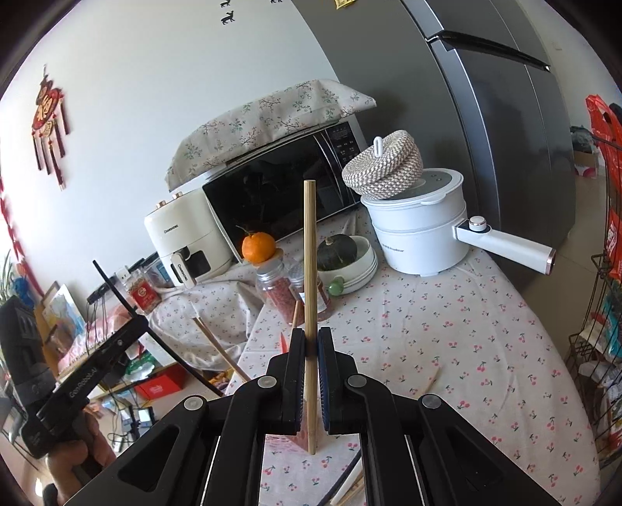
Find the distance between the wooden chopstick near (310, 253) and the camera. A rough figure will do. Use a full sentence. Answer: In camera coordinates, the wooden chopstick near (310, 253) has a depth of 12 centimetres.
Which is farther from the spot the photo was taken from, the cherry-print tablecloth near (447, 323) or point (319, 91)? Use a full sentence. Answer: Comparing the cherry-print tablecloth near (447, 323) with point (319, 91), the object at greater depth is point (319, 91).
Is point (140, 327) less than 8 centimetres out from the lens? Reply YES or NO. Answer: NO.
what depth is point (506, 175) at
A rough figure will do. Use a full sentence. Answer: The camera sees point (506, 175) at a depth of 39 centimetres.
For the log: distance between the cherry-print tablecloth near (447, 323) and point (250, 157)? A rough figure will do. Use a full sentence. Answer: The straight-line distance between the cherry-print tablecloth near (447, 323) and point (250, 157) is 58 centimetres.
